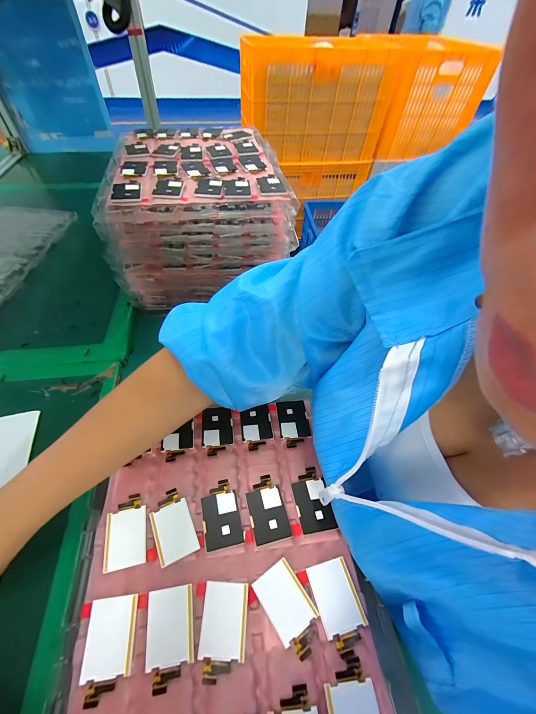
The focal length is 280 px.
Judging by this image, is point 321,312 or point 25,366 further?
point 25,366

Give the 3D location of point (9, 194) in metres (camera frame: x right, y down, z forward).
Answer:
(-0.632, -0.396, 0.674)

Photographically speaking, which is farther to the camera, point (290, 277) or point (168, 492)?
point (168, 492)

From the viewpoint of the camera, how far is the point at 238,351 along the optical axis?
0.237 metres

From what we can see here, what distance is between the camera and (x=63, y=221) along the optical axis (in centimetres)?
55.8

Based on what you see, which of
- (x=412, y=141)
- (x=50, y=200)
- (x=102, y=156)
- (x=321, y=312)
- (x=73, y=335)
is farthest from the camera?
(x=412, y=141)

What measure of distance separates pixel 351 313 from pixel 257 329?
0.239 ft

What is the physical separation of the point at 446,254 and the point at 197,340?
7.05 inches

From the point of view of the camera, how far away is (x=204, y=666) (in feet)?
0.655

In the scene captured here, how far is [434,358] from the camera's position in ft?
0.494

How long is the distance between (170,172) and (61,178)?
0.845 m

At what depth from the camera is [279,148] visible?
4.198 feet

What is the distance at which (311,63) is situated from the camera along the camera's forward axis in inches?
41.13

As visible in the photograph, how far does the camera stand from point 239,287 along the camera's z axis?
0.233 m

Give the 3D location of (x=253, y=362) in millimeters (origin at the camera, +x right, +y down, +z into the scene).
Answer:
(-13, 6, 244)

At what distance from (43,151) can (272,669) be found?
4.263 feet

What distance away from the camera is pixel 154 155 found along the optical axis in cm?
44.1

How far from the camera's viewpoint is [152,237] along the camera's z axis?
378 millimetres

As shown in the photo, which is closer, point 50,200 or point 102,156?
point 50,200

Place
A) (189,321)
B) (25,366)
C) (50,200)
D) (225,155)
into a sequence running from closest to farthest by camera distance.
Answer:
(189,321) < (25,366) < (225,155) < (50,200)

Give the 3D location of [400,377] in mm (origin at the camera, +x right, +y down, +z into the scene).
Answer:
(71, 11, 157)

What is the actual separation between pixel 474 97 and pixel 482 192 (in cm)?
156.6
